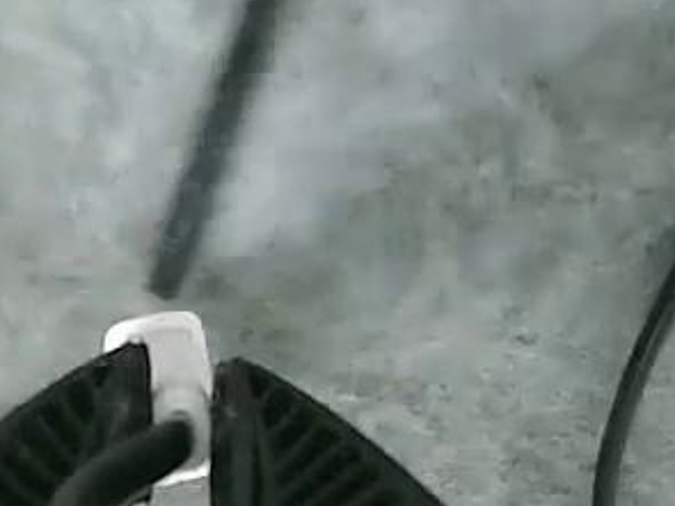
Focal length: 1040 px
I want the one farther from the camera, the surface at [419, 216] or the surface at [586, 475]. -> surface at [586, 475]
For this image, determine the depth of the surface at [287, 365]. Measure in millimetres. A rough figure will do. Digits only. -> 168
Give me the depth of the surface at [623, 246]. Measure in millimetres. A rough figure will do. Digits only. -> 162
